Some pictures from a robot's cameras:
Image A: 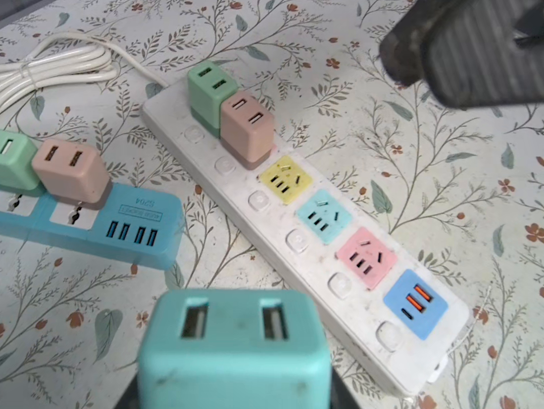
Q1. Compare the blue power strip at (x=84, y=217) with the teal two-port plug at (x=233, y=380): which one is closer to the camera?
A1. the teal two-port plug

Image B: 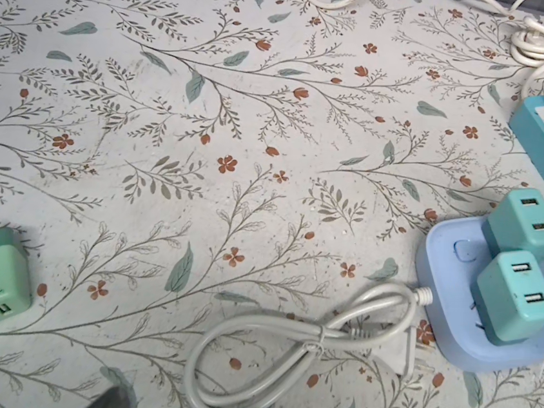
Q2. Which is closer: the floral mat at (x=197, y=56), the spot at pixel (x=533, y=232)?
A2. the spot at pixel (x=533, y=232)

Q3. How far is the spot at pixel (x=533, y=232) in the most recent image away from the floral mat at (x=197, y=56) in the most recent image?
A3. 33.6 cm

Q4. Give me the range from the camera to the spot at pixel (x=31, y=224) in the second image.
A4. 33.9 cm

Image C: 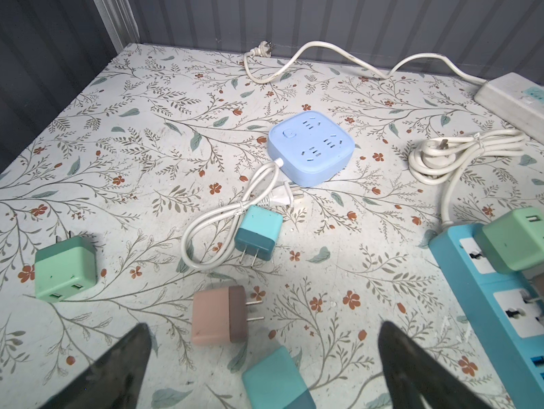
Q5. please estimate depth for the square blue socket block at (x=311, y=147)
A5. 29.9 cm

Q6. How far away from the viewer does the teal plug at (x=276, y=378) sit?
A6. 17.3 cm

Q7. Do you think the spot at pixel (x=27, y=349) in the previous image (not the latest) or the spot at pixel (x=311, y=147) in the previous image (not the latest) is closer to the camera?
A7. the spot at pixel (x=27, y=349) in the previous image (not the latest)

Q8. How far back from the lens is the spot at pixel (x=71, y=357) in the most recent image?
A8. 19.2 cm

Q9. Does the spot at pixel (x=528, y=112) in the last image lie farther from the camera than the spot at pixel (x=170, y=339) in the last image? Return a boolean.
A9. true

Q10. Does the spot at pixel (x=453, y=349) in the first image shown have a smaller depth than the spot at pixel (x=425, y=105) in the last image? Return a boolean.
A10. true

